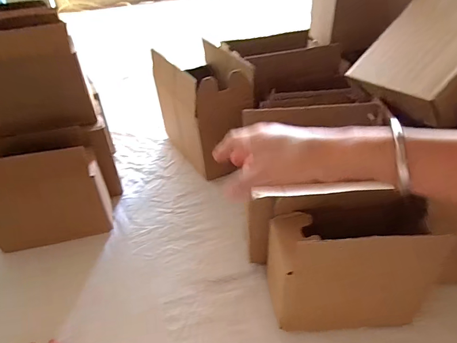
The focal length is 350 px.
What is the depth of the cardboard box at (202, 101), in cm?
79.1
